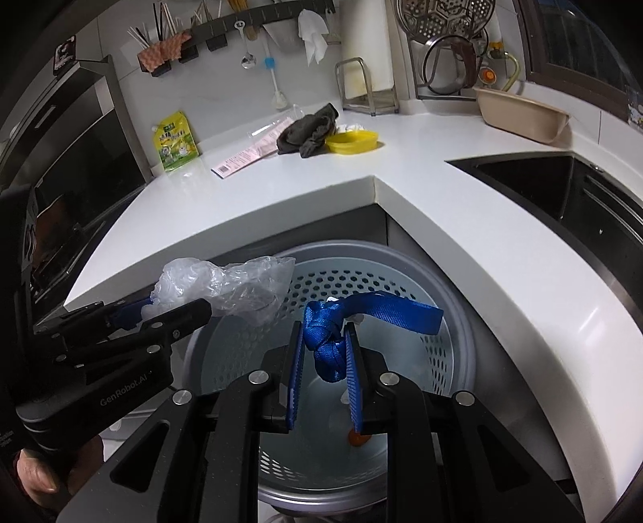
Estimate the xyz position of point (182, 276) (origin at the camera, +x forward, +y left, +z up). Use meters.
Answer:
(0.150, 0.096, -0.001)

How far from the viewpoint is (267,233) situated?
0.261 m

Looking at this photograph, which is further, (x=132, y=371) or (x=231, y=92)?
(x=231, y=92)

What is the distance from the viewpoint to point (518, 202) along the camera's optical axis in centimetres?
16.9

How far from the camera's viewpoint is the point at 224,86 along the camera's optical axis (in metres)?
0.540

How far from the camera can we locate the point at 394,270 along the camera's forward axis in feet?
0.830

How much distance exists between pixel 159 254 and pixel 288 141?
0.818 feet

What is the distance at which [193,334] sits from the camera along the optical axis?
23.0 cm

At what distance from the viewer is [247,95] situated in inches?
22.91

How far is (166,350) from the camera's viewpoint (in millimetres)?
102

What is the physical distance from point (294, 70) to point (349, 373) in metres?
0.818

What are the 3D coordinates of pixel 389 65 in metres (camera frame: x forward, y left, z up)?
(0.379, -0.143, 0.451)

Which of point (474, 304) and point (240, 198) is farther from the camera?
point (240, 198)

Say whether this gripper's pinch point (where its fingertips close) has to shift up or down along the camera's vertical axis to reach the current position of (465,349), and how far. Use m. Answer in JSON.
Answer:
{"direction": "down", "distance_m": 0.019}

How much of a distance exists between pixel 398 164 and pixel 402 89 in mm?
410

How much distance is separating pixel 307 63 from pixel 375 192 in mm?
637

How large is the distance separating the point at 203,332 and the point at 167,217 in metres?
0.186

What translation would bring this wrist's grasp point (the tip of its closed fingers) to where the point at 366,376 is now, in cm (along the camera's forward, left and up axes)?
(-4.9, -1.4, 0.1)

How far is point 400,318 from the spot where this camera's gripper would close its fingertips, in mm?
44

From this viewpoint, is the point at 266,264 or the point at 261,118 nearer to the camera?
the point at 266,264

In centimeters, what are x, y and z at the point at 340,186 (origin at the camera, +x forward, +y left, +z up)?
(24.9, -1.8, 9.2)

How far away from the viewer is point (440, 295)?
0.202 m

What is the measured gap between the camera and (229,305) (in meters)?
0.158

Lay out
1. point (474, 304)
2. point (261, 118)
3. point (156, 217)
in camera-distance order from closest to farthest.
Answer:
point (474, 304)
point (156, 217)
point (261, 118)

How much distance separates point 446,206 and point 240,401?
0.197 m

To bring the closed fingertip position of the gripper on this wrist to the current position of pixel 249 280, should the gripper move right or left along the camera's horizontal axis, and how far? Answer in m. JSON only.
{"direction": "left", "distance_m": 0.052}

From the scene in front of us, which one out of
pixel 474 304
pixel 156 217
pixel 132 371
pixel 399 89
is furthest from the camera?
pixel 399 89
